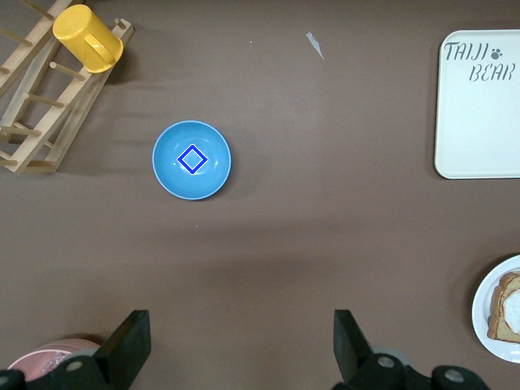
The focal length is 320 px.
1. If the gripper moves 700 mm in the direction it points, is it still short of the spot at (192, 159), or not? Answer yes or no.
No.
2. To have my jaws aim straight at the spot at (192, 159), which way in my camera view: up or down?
Per the wrist feed, pointing the jaws at the spot at (192, 159) needs a move up.
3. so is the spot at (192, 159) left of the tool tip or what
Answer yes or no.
Yes.
